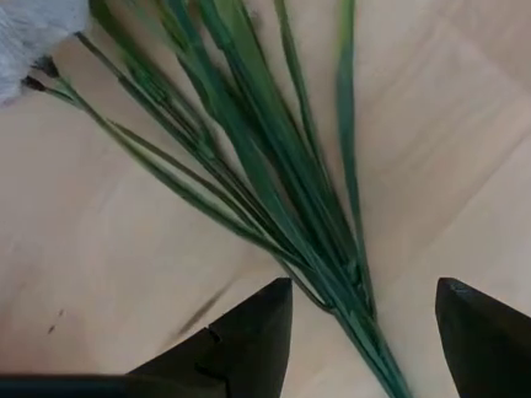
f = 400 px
### Calculate the tool-frame translation, excluding approach, that aligns the gripper with the whitish-cream sprig seen at (5, 44).
(1) 10 cm to the left and 7 cm up
(2) 10 cm to the left and 7 cm down
(3) 10 cm to the right and 7 cm down
(4) 10 cm to the right and 7 cm up
1

### Measured only along the gripper's pointing direction, how far away from the fingertips is the whitish-cream sprig seen at (5, 44)?
(1) 5 cm
(2) 3 cm
2

